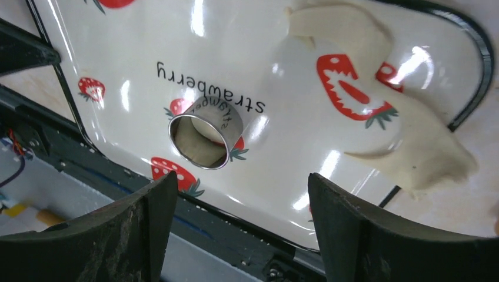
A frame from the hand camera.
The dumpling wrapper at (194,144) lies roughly four inches from the fingertips.
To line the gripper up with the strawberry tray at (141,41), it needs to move four inches to the left.
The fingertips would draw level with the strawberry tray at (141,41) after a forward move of five inches.
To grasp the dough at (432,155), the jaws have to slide right.
